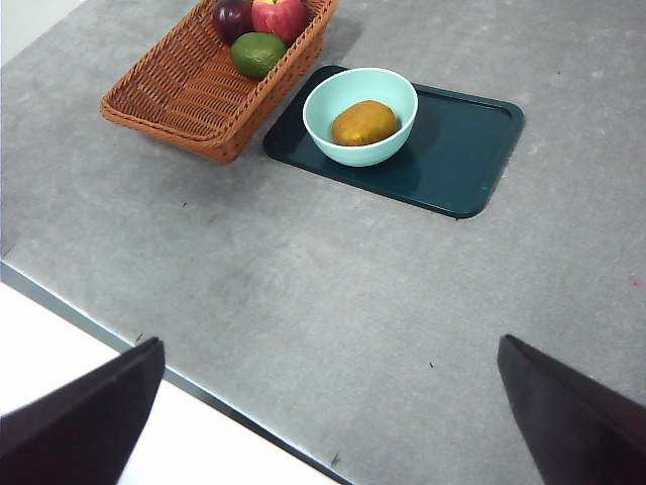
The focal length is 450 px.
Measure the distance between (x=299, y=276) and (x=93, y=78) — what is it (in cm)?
48.5

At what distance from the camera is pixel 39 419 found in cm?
8.1

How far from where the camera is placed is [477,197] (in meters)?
0.456

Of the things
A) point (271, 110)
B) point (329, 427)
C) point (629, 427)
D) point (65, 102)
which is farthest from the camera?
point (65, 102)

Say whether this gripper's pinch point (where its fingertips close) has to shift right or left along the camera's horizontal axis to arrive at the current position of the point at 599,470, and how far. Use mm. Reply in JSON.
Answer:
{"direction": "right", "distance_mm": 48}

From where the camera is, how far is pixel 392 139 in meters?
0.450

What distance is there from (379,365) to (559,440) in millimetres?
300

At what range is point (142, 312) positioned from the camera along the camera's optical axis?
1.486 ft

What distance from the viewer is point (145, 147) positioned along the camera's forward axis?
1.909ft

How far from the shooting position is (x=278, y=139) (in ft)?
1.798

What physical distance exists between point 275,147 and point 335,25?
0.236 m

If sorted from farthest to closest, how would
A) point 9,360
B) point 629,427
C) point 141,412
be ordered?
point 9,360
point 141,412
point 629,427

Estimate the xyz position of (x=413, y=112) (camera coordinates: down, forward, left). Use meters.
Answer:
(-0.130, 0.461, -0.083)

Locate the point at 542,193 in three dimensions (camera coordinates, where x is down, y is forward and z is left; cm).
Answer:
(-4.7, 45.2, -20.9)

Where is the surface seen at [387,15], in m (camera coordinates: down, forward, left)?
(-0.318, 0.645, -0.079)

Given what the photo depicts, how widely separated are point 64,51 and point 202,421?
0.662m

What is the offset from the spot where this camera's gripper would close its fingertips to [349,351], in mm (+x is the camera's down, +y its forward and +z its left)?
(67, 275, -15)

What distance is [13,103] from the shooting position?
0.681 meters

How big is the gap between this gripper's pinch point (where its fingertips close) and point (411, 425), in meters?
0.269

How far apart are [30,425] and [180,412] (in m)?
0.345

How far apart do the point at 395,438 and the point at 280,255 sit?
0.666 ft

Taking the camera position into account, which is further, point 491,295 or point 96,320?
point 96,320

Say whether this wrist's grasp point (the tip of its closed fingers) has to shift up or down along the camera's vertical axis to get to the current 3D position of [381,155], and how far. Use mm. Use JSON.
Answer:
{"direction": "up", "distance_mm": 118}

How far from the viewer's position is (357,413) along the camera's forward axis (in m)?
0.370

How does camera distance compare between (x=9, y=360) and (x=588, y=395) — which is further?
(x=9, y=360)

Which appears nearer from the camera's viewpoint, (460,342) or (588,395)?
(588,395)

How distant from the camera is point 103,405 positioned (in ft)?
0.312
